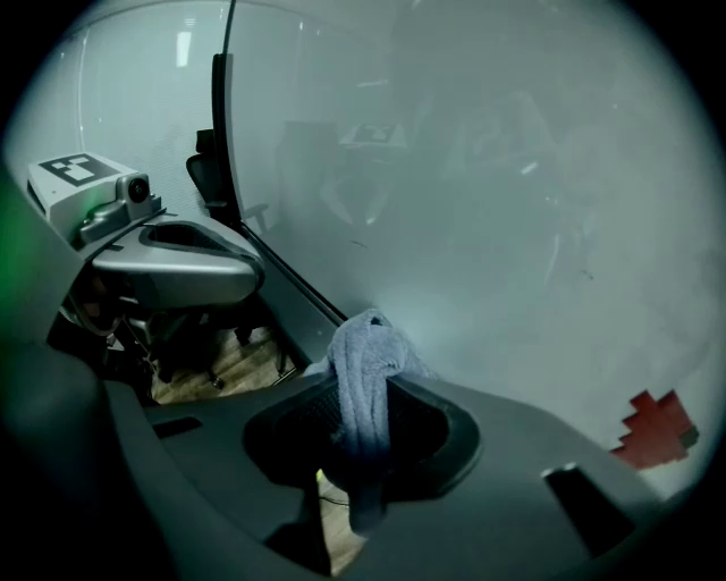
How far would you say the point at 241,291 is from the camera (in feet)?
0.295

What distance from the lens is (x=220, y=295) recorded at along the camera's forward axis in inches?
3.20

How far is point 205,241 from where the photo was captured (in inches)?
3.69

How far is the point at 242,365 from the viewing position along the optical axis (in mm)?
658

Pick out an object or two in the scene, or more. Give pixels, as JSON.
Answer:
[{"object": "cloth", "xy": [366, 356]}]

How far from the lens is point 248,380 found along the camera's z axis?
626 mm
